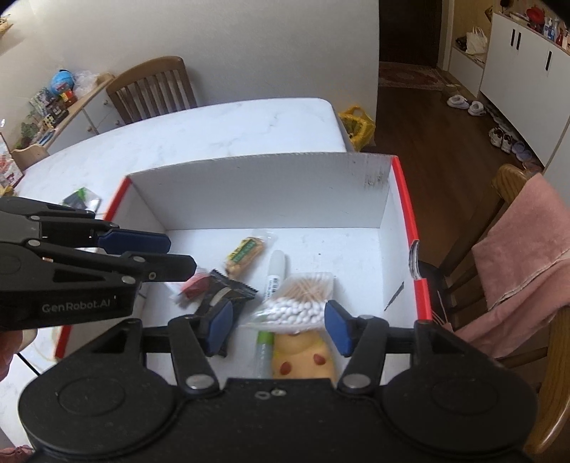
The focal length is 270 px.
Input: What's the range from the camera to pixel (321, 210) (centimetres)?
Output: Roughly 27.4 cm.
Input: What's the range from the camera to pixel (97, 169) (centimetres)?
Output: Roughly 47.4 cm.
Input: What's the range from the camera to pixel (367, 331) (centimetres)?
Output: Roughly 8.6 cm.
